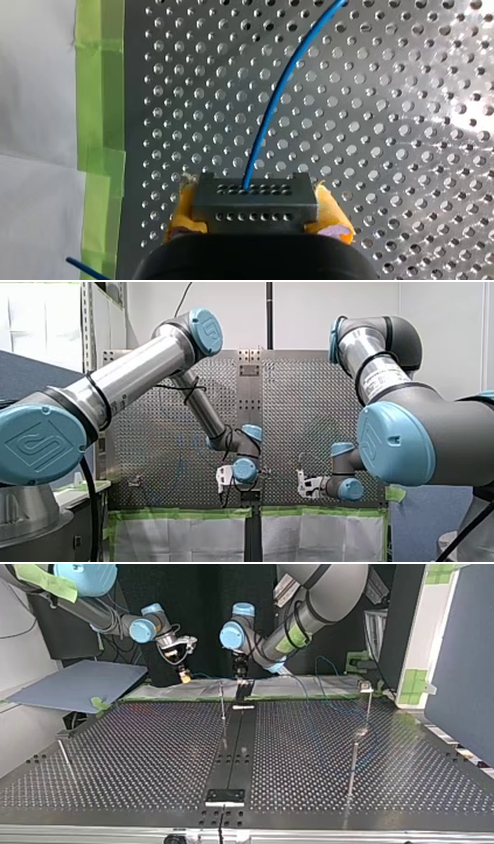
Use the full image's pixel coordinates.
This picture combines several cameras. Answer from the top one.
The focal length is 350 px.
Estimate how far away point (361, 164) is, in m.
0.306
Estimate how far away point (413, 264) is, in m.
0.307
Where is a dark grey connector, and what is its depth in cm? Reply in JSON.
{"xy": [254, 196], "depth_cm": 12.7}
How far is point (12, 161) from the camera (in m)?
0.374
